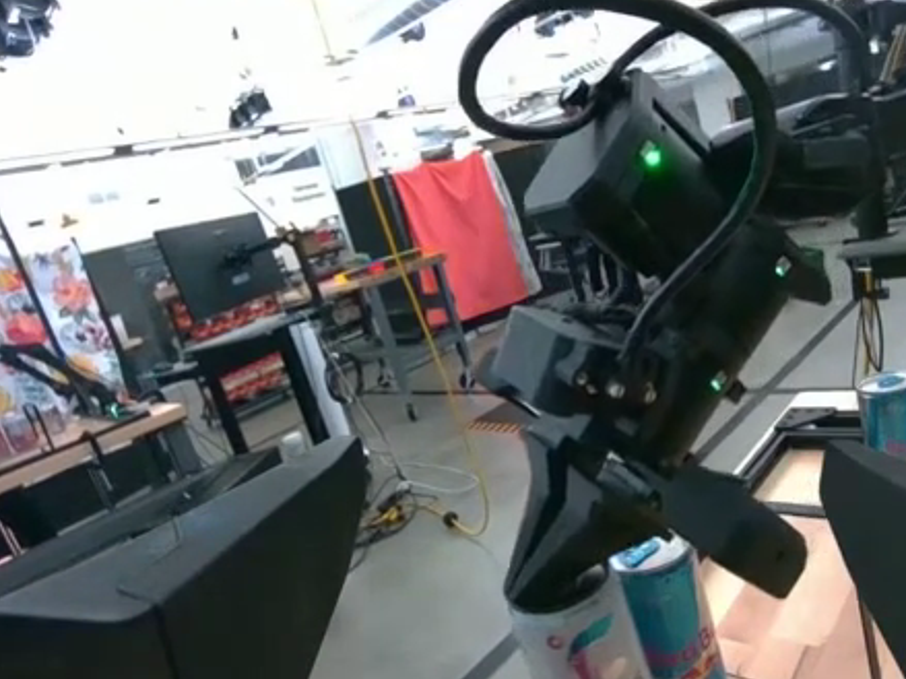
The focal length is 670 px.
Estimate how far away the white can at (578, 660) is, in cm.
32.9
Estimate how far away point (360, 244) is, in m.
5.025
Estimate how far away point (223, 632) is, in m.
0.067
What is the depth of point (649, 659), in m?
0.365
